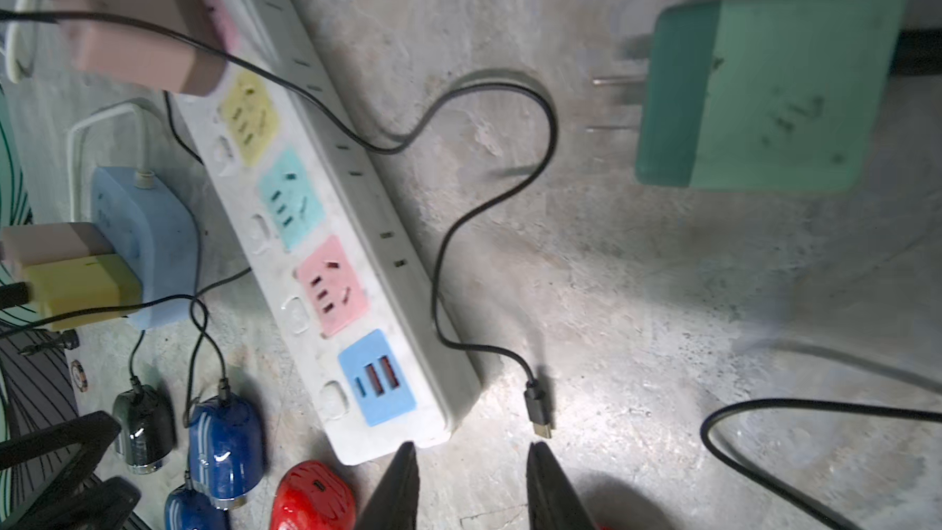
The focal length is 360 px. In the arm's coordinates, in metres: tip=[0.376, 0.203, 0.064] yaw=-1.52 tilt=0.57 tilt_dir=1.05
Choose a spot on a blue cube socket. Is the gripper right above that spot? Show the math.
Blue cube socket: at (143, 244)
Spot straight below the gripper: (538, 368)
Gap right in the picture ≈ -0.268 m
Gap up in the picture ≈ 0.035 m
Picture right, in the arm's axes = (cos(yaw), sin(yaw)) = (cos(-1.52), sin(-1.52)) = (0.051, -0.999)
Picture up, in the arm's axes = (-sin(yaw), cos(yaw)) = (0.999, 0.051)
Move = gap right × picture right + gap up × picture up = -0.268 × (0.051, -0.999) + 0.035 × (0.999, 0.051) = (0.021, 0.270) m
New position = tip + move = (0.376, 0.203) + (0.021, 0.270) = (0.397, 0.473) m
Distance to move = √(0.021² + 0.270²) = 0.271 m
Lined up (within 0.02 m)? 0.271 ≥ 0.02, so no
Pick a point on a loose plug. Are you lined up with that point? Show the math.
Loose plug: at (538, 414)
Spot straight below the gripper: (538, 368)
Gap right in the picture ≈ 0.001 m
Gap up in the picture ≈ -0.016 m
Picture right, in the arm's axes = (cos(yaw), sin(yaw)) = (cos(-1.52), sin(-1.52)) = (0.051, -0.999)
Picture up, in the arm's axes = (-sin(yaw), cos(yaw)) = (0.999, 0.051)
Move = gap right × picture right + gap up × picture up = 0.001 × (0.051, -0.999) + (-0.016) × (0.999, 0.051) = (-0.016, -0.002) m
New position = tip + move = (0.376, 0.203) + (-0.016, -0.002) = (0.360, 0.201) m
Distance to move = √((-0.016)² + (-0.002)²) = 0.016 m
Lined up (within 0.02 m)? 0.016 < 0.02, so yes
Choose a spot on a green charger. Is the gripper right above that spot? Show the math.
Green charger: at (768, 91)
Spot straight below the gripper: (538, 368)
Gap right in the picture ≈ 0.059 m
Gap up in the picture ≈ 0.088 m
Picture right, in the arm's axes = (cos(yaw), sin(yaw)) = (cos(-1.52), sin(-1.52)) = (0.051, -0.999)
Picture up, in the arm's axes = (-sin(yaw), cos(yaw)) = (0.999, 0.051)
Move = gap right × picture right + gap up × picture up = 0.059 × (0.051, -0.999) + 0.088 × (0.999, 0.051) = (0.091, -0.054) m
New position = tip + move = (0.376, 0.203) + (0.091, -0.054) = (0.467, 0.149) m
Distance to move = √(0.091² + (-0.054)²) = 0.106 m
Lined up (within 0.02 m)? 0.106 ≥ 0.02, so no
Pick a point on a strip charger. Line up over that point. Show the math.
Strip charger: at (138, 47)
Spot straight below the gripper: (538, 368)
Gap right in the picture ≈ -0.144 m
Gap up in the picture ≈ 0.118 m
Picture right, in the arm's axes = (cos(yaw), sin(yaw)) = (cos(-1.52), sin(-1.52)) = (0.051, -0.999)
Picture up, in the arm's axes = (-sin(yaw), cos(yaw)) = (0.999, 0.051)
Move = gap right × picture right + gap up × picture up = -0.144 × (0.051, -0.999) + 0.118 × (0.999, 0.051) = (0.111, 0.150) m
New position = tip + move = (0.376, 0.203) + (0.111, 0.150) = (0.487, 0.353) m
Distance to move = √(0.111² + 0.150²) = 0.187 m
Lined up already (within 0.02 m)? 0.187 ≥ 0.02, so no
